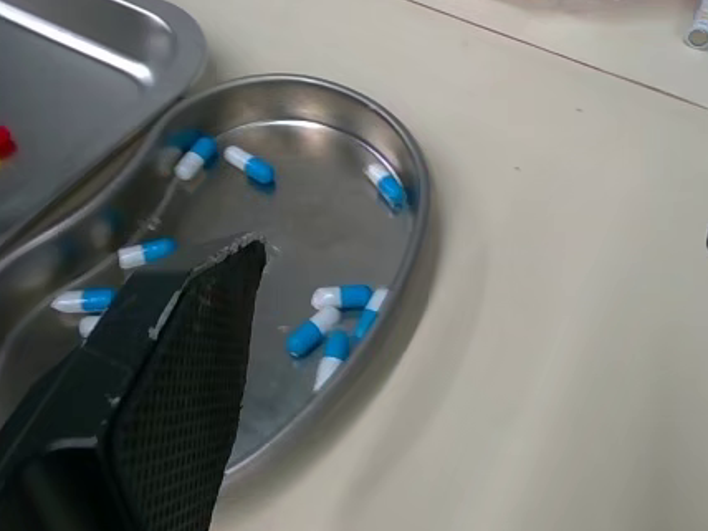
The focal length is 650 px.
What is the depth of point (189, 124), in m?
0.253
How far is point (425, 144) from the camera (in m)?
0.273
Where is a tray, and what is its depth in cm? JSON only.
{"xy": [323, 222], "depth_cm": 24.4}
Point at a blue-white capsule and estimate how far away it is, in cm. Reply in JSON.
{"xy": [305, 338], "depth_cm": 20.7}
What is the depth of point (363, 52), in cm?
31.1
